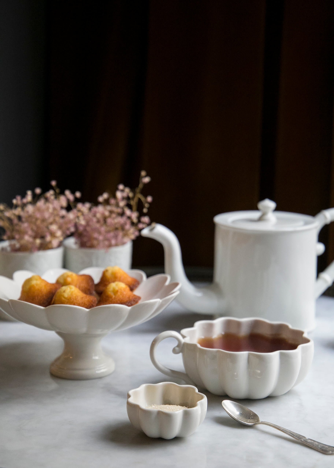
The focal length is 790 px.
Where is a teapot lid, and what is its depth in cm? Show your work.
Pixel: (265, 219)
Opposite edges: (214, 217), (316, 222)
Span in pixels = √((316 − 214)² + (222 − 217)²) = 102 px
True span ≈ 11.6 cm
Depth = focal length × true span ÷ span in pixels = 790 × 11.6 ÷ 102 = 89.8 cm
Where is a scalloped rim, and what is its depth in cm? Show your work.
Pixel: (247, 319)
Opposite edges: (181, 333), (313, 341)
Span in pixels = √((313 − 181)² + (341 − 333)²) = 132 px
True span ≈ 12.4 cm
Depth = focal length × true span ÷ span in pixels = 790 × 12.4 ÷ 132 = 74.2 cm
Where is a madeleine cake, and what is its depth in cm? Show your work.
Pixel: (74, 297)
Opposite edges: (55, 294), (96, 302)
Span in pixels = √((96 − 55)² + (302 − 294)²) = 42 px
True span ≈ 3.9 cm
Depth = focal length × true span ÷ span in pixels = 790 × 3.9 ÷ 42 = 73.4 cm
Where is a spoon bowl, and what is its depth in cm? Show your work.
Pixel: (240, 413)
Opposite edges: (222, 402), (258, 423)
Span in pixels = √((258 − 222)² + (423 − 402)²) = 42 px
True span ≈ 3.6 cm
Depth = focal length × true span ÷ span in pixels = 790 × 3.6 ÷ 42 = 67.7 cm
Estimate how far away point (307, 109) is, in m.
1.066
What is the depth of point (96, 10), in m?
1.123
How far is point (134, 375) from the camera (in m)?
0.771
